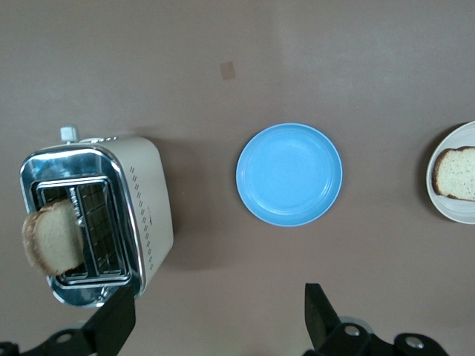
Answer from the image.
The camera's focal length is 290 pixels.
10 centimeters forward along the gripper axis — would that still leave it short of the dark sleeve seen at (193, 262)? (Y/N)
This image doesn't seem to have a dark sleeve in it.
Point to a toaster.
(96, 216)
